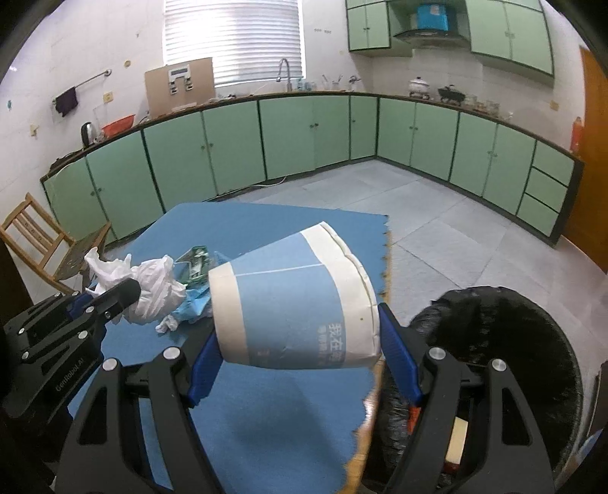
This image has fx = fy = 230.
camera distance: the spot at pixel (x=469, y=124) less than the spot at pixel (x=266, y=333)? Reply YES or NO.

NO

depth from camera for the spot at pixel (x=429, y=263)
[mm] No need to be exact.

1077 millimetres

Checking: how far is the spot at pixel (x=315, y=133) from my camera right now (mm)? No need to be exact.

1872 millimetres

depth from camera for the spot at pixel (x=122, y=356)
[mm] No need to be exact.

226 millimetres

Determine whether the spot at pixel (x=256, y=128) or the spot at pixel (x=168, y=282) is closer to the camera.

the spot at pixel (x=168, y=282)

